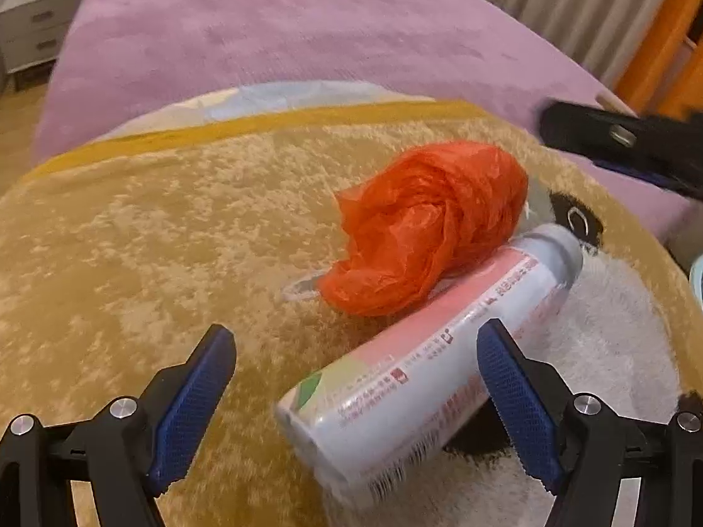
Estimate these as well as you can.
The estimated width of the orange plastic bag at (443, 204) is 5 cm.
